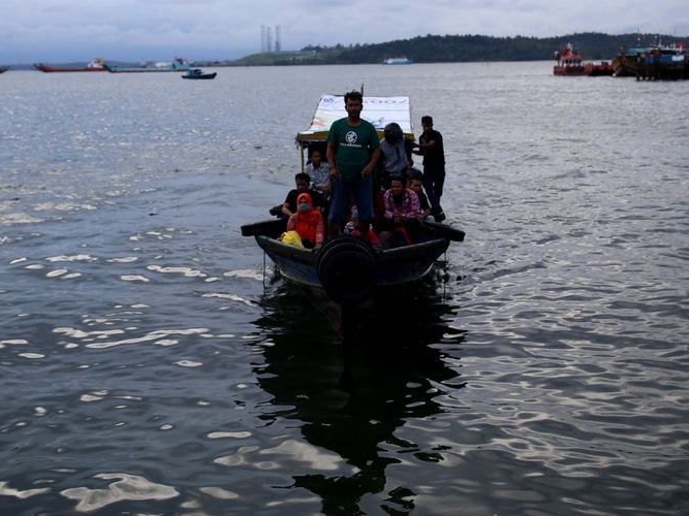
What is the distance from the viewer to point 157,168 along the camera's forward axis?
32842mm

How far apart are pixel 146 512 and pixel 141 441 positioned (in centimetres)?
141

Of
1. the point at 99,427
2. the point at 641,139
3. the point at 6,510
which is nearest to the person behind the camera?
the point at 6,510

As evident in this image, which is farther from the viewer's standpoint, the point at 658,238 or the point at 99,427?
the point at 658,238

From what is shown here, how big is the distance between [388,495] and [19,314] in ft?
25.6

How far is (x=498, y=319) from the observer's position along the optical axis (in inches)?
488

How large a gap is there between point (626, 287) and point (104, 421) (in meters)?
8.86

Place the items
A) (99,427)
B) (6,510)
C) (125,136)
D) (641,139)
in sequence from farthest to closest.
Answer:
(125,136) > (641,139) > (99,427) > (6,510)

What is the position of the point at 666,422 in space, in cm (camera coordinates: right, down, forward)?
(341, 174, 876)

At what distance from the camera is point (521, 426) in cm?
874

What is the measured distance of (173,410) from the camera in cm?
929

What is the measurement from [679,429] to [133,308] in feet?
27.4

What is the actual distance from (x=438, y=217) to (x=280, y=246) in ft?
14.7

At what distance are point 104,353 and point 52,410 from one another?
1.97 metres

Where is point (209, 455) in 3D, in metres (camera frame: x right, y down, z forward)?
(-1.34, 1.95, 8.22)

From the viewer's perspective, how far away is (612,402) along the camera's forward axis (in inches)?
366

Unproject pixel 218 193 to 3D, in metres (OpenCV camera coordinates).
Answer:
(-3.97, -2.03, 26.22)

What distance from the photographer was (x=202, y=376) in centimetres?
1038

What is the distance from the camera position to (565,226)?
63.0 ft

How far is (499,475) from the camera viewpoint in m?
7.74

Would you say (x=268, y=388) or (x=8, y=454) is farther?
(x=268, y=388)

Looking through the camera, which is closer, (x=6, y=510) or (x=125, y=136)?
(x=6, y=510)

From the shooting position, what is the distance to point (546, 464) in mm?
7891
